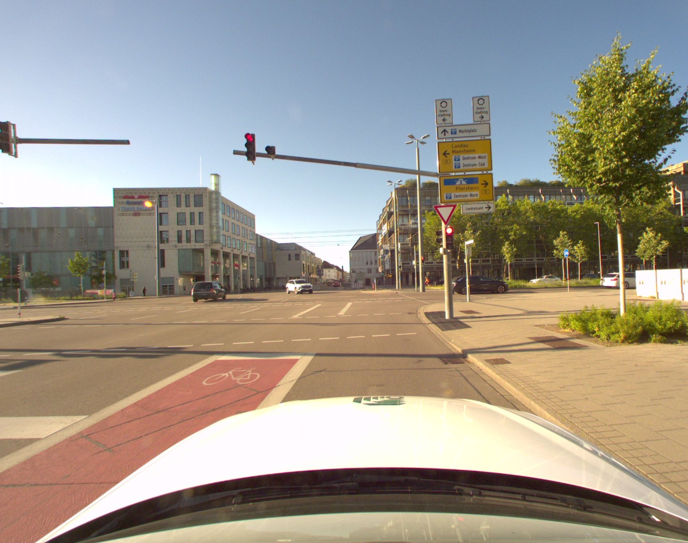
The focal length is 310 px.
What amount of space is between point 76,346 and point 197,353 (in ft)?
11.8

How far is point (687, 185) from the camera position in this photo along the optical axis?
62787 mm

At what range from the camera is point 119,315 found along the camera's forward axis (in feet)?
54.4

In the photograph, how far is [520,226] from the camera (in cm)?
5378

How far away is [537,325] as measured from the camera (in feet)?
27.1

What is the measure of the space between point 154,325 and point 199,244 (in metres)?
57.3

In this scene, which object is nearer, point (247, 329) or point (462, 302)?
point (247, 329)

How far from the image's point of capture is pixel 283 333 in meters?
9.15

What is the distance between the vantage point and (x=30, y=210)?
65773 millimetres

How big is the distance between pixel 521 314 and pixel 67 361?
12.4 meters

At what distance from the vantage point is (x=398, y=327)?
9.45 metres

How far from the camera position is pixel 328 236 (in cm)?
3744

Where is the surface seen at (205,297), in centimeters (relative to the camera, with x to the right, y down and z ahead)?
(-1041, 201, 2512)

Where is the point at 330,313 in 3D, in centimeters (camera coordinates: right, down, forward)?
(-51, 185, 1416)

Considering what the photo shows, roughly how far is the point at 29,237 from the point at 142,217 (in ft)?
67.4

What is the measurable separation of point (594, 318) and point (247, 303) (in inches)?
818

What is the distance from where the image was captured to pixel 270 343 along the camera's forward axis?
7867mm

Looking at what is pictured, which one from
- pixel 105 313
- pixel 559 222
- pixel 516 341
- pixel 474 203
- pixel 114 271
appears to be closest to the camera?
pixel 516 341

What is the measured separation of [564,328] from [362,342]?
5135 mm

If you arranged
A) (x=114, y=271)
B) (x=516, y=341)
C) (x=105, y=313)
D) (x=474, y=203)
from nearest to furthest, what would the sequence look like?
(x=516, y=341), (x=474, y=203), (x=105, y=313), (x=114, y=271)

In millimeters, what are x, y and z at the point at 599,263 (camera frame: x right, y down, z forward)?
(52276, -1536, 58970)

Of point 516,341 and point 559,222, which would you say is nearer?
point 516,341
